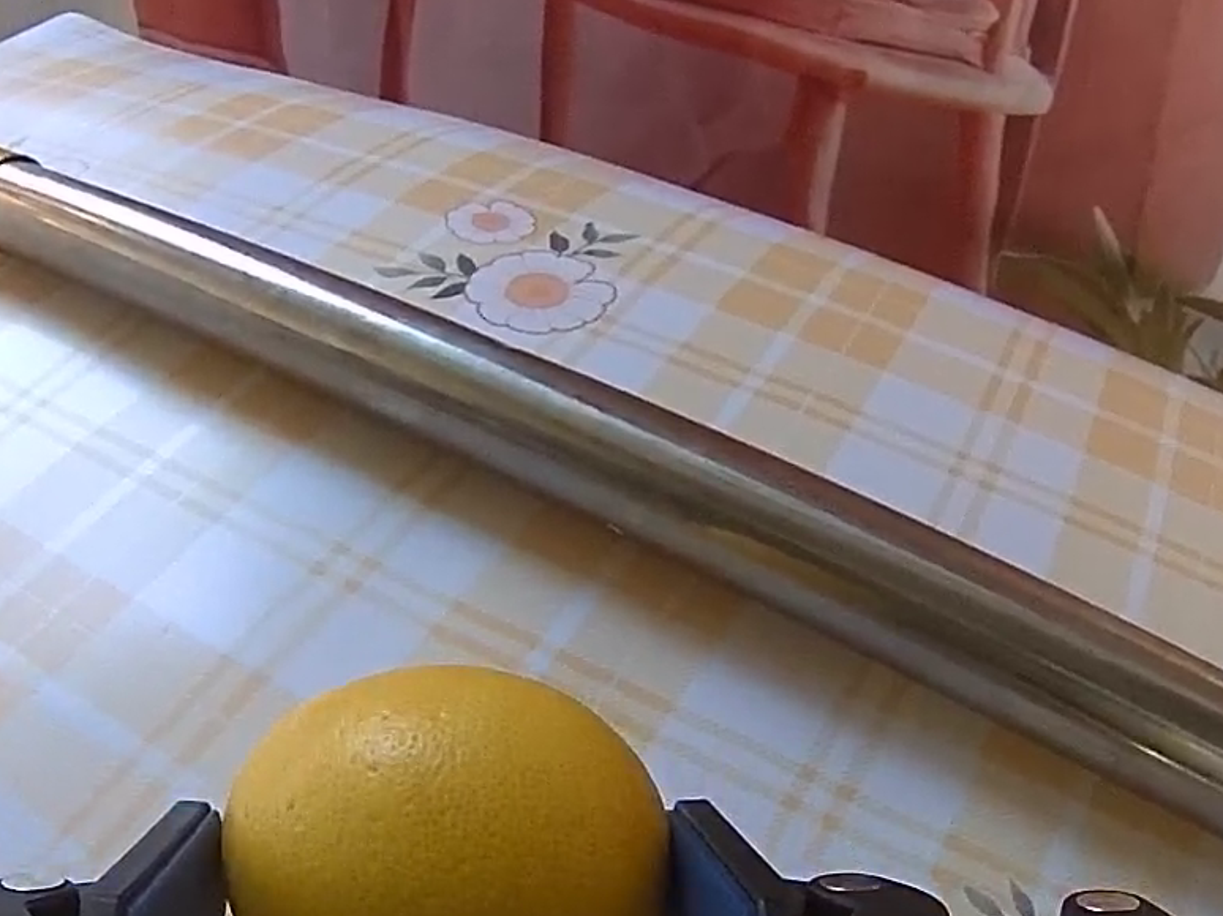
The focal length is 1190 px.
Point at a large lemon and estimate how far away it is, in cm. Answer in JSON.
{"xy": [440, 840], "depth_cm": 11.6}
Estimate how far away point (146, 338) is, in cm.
30.4
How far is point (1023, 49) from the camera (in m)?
0.499
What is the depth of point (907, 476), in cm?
25.9
